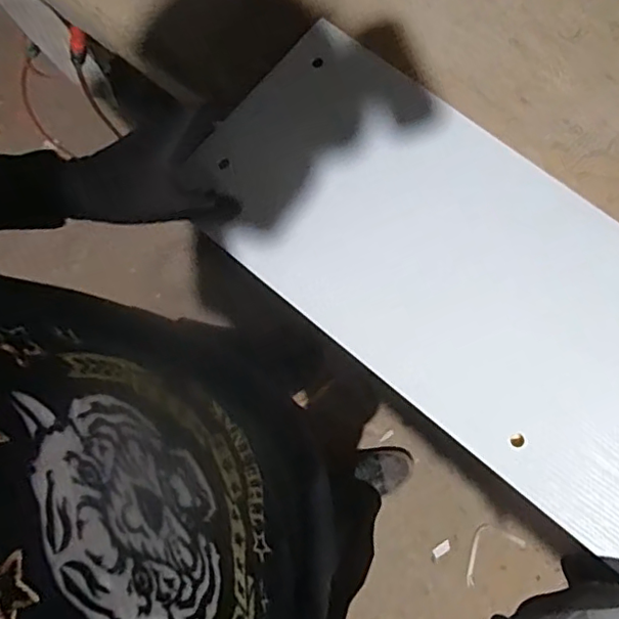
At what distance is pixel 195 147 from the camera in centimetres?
58.8

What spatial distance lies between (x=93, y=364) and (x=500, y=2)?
1.779 ft

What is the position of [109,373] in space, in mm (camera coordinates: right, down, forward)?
(-98, 31, 328)

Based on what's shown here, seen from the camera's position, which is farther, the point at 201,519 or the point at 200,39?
the point at 200,39

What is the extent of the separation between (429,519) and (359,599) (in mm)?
244

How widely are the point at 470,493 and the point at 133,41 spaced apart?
1167 millimetres

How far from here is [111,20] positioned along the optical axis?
702 millimetres

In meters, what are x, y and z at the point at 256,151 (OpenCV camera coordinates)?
(-0.048, -0.161, 0.594)

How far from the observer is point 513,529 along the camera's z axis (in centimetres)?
132.1

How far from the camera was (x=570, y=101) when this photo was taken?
53.9 centimetres

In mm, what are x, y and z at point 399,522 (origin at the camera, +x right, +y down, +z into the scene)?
(229, 506, 1418)

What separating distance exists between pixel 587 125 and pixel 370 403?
1041mm

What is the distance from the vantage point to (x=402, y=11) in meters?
0.61

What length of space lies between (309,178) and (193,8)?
0.27 meters

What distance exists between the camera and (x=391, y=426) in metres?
1.44

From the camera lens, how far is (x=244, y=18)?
0.66 m

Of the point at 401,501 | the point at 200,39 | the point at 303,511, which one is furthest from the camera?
the point at 401,501

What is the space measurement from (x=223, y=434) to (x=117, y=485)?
0.11 meters

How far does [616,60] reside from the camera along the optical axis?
21.07 inches

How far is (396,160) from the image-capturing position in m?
0.55

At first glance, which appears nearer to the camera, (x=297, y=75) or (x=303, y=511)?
(x=303, y=511)

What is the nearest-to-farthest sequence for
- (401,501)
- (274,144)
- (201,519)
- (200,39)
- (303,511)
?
(201,519) → (303,511) → (274,144) → (200,39) → (401,501)

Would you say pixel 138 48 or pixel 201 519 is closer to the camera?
pixel 201 519
